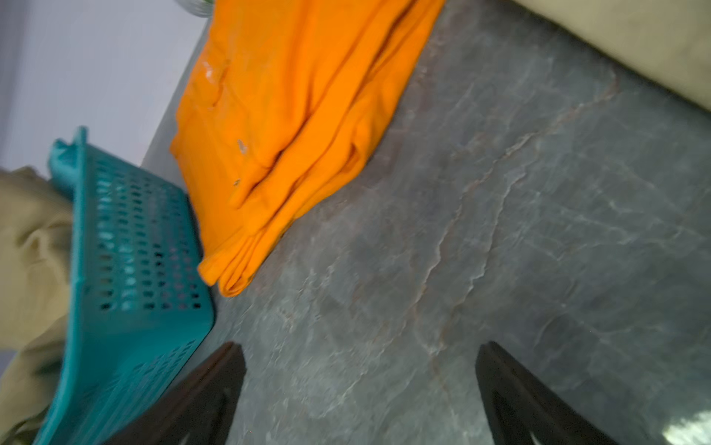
How far forward until the jaws are level with the teal basket located at <142, 316>? In inches, please.
3
How far do I shift left or right to line up with the teal basket located at <142, 316>? In inches, please. Positive means right.
-7
